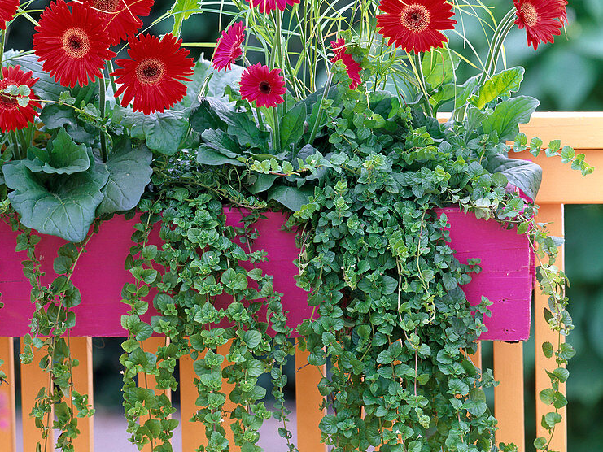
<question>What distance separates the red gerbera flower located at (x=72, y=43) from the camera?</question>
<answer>Somewhere near 1.22 m.</answer>
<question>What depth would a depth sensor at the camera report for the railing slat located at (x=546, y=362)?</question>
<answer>Roughly 1.46 m.</answer>
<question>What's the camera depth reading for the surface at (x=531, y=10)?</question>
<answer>Looks like 1.29 m.</answer>
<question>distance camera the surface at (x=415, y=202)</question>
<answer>It's about 1.27 m away.</answer>
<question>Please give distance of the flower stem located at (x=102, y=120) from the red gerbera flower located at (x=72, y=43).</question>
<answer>It's about 0.11 m.</answer>
